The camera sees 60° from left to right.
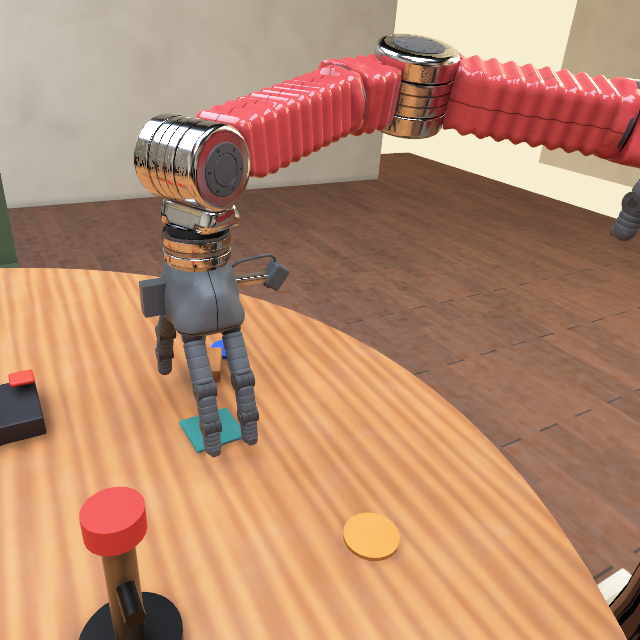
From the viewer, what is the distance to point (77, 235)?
125.40 inches

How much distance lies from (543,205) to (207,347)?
4.304 metres

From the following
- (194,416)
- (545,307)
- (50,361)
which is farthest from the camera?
(545,307)

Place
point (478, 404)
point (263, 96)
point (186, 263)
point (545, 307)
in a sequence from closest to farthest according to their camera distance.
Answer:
point (186, 263), point (263, 96), point (478, 404), point (545, 307)

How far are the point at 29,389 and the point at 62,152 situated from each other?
3444mm

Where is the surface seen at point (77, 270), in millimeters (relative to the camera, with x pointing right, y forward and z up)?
(-406, 935, 83)

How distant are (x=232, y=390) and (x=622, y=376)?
2.000 metres

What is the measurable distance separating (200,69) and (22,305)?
3.419 meters

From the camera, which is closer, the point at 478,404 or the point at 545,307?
the point at 478,404

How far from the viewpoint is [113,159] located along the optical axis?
3733 millimetres

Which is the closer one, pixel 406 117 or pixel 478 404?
pixel 406 117

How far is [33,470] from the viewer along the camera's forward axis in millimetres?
522

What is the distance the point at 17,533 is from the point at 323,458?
275 millimetres

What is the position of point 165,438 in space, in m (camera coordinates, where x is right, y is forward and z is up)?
(-0.159, 0.573, -0.122)

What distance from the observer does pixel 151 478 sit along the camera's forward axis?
0.522m

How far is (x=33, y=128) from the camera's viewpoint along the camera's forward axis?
342.2 cm

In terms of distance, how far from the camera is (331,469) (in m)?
0.548

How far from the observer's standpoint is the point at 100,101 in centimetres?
354.6

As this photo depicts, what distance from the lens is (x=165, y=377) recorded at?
2.202ft

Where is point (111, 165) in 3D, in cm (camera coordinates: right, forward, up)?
(-139.9, 374.3, 103.6)

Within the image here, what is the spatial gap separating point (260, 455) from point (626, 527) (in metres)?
1.344

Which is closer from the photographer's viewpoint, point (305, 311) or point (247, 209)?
point (305, 311)

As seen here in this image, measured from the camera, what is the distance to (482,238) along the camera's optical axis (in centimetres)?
361.0
